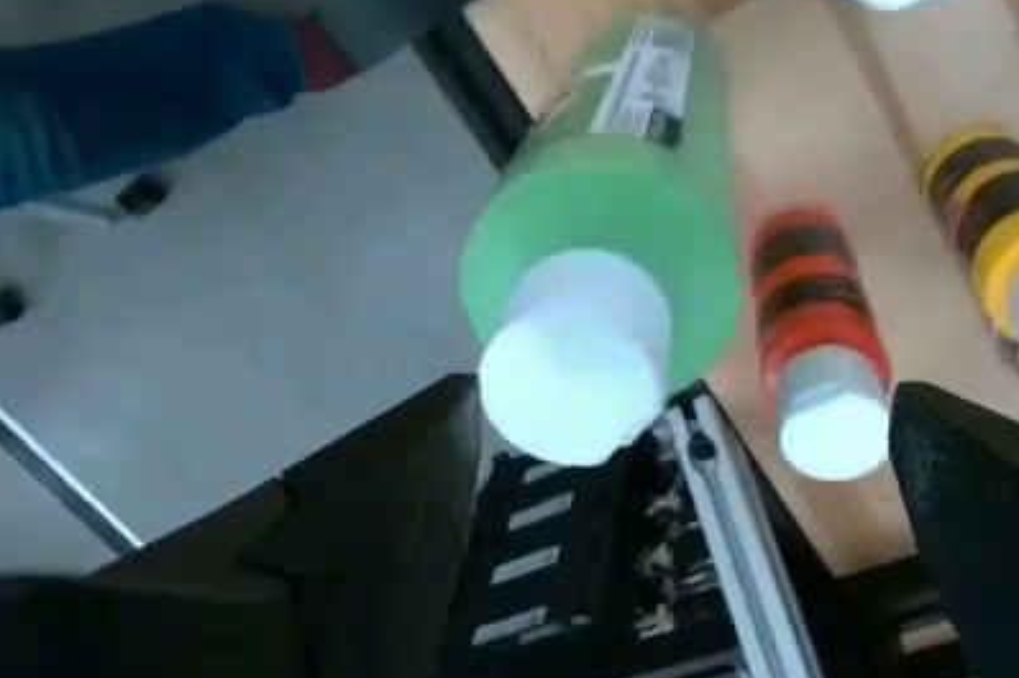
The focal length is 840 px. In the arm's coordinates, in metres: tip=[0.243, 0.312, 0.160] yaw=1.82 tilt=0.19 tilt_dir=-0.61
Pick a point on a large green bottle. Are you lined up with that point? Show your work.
Large green bottle: pixel (592, 241)
Where the gripper would land: (708, 287)
Offset right in the image ≈ -0.018 m
Offset up in the image ≈ 0.009 m
Image right, in the arm's axes = (cos(yaw), sin(yaw)) = (cos(1.82), sin(1.82)) = (-0.247, 0.969)
Image up, in the arm's axes = (-sin(yaw), cos(yaw)) = (-0.969, -0.247)
Move = offset right × image right + offset up × image up = -0.018 × (-0.247, 0.969) + 0.009 × (-0.969, -0.247) = (-0.004, -0.020) m
New position = tip + move = (0.243, 0.312) + (-0.004, -0.020) = (0.239, 0.292) m
Length of the move = √((-0.004)² + (-0.020)²) = 0.02040 m
Lined up (within 0.02 m)? 0.02040 ≥ 0.02, so no
